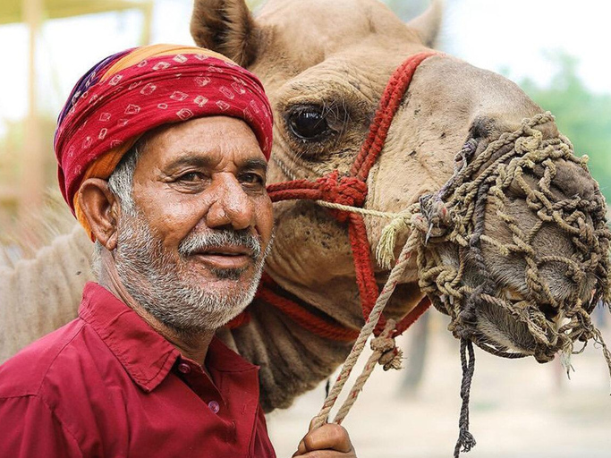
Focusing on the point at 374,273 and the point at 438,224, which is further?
the point at 374,273

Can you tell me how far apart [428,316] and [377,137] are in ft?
48.4

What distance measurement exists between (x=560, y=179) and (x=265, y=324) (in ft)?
4.20

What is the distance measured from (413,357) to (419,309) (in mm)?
17013

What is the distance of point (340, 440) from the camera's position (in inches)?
81.0

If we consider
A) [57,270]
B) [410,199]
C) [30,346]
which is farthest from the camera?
[57,270]

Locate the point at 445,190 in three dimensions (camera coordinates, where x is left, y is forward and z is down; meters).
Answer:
(-0.38, 2.19, -0.11)

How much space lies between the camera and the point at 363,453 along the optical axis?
462 inches

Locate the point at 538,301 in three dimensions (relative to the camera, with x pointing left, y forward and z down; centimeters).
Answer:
(-60, 207, 19)

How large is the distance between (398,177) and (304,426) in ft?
41.0

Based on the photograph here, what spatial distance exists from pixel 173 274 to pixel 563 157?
1106 millimetres

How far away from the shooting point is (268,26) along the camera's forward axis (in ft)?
9.74

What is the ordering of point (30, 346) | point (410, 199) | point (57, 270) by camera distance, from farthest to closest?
point (57, 270) > point (410, 199) > point (30, 346)

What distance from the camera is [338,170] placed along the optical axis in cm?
263

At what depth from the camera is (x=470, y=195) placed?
212 centimetres

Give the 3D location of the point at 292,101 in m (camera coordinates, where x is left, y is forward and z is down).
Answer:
(0.05, 2.70, -0.43)

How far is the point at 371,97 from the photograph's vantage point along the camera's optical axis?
8.73 ft

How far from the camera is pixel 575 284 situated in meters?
2.07

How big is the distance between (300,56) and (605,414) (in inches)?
621

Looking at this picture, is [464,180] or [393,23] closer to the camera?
[464,180]

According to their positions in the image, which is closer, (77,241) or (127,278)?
(127,278)

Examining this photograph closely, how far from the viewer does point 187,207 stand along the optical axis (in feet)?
6.85

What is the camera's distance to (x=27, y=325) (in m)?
2.71
